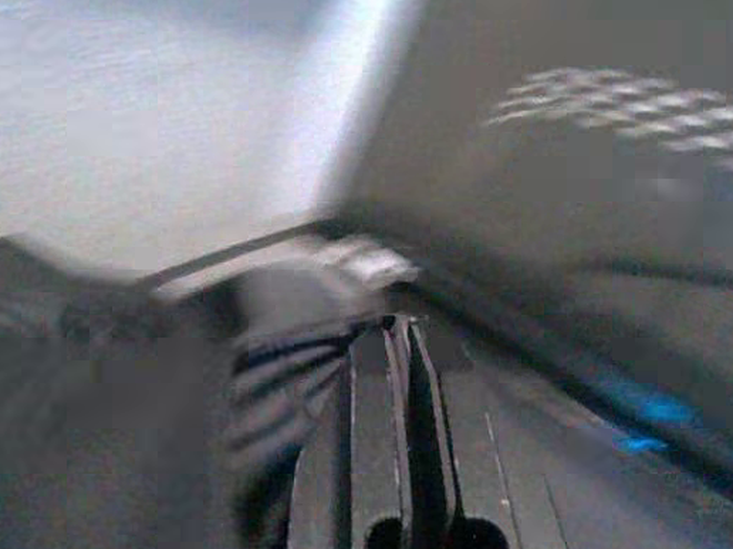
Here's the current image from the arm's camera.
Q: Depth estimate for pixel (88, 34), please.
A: 35.9 cm.
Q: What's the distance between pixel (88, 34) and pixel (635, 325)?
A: 37.1 cm.
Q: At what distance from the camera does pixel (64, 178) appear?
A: 39.4 cm.
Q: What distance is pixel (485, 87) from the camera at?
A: 32.5 cm.
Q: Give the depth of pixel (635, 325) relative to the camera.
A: 30.4 cm.
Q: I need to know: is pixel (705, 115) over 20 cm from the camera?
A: Yes.
